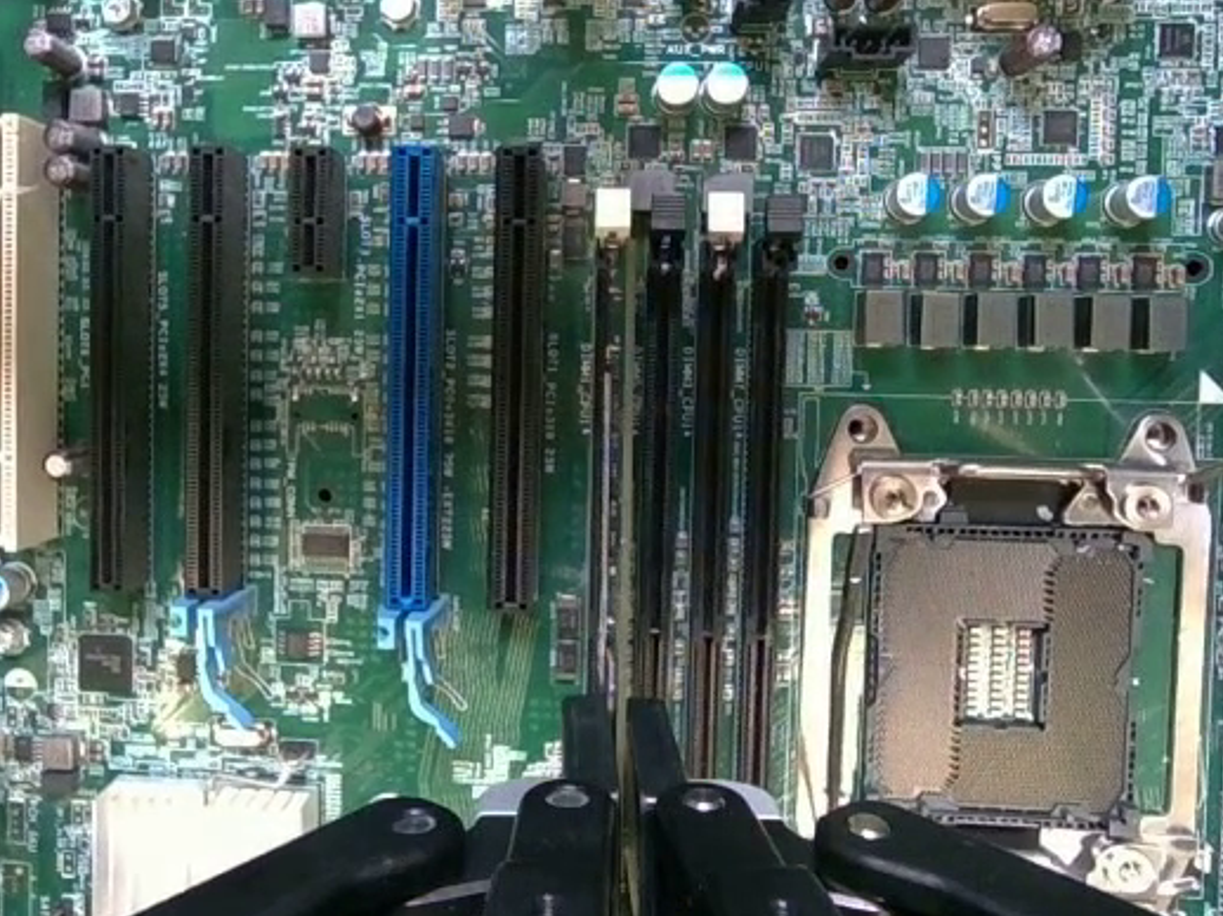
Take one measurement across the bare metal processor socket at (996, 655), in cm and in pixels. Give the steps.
Real size ~ 7.8 cm
Edge pixels: (800, 647), (1209, 664)
Size in pixels = sqrt((1209 - 800)**2 + (664 - 647)**2) = 409 px
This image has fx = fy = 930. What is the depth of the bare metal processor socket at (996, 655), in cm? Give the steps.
Depth = focal length * real size / size in pixels = 930 * 7.8 / 409 = 17.7 cm
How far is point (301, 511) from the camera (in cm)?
19.3
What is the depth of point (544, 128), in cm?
18.6
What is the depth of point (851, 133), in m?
0.181
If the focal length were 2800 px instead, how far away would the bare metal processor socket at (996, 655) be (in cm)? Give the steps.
Depth = focal length * real size / size in pixels = 2800 * 7.8 / 409 = 53.4 cm
